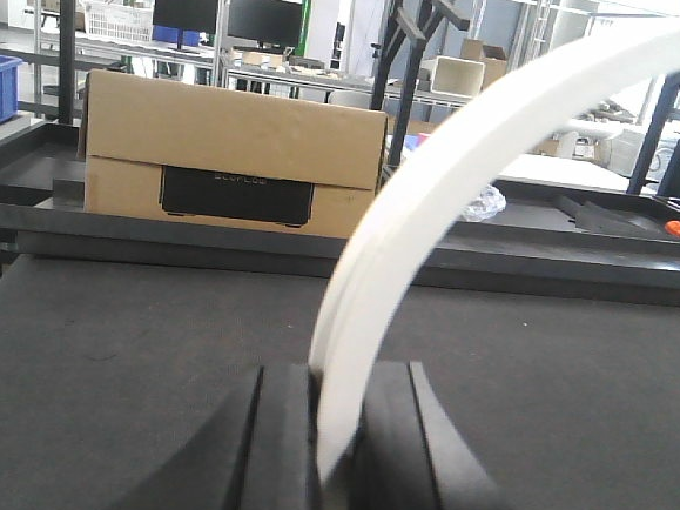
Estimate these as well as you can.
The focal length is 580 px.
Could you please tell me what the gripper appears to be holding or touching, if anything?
A white curved strip
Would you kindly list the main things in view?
White curved strip, dark gripper fingers, cardboard boxes, dark work surface, monitors, crumpled clear plastic, blue bin
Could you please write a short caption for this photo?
A white curved strip rises in front of a dark work surface, with a cardboard box and a cluttered workspace behind it.
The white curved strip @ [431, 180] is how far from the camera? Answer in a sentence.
The depth is 85 mm.
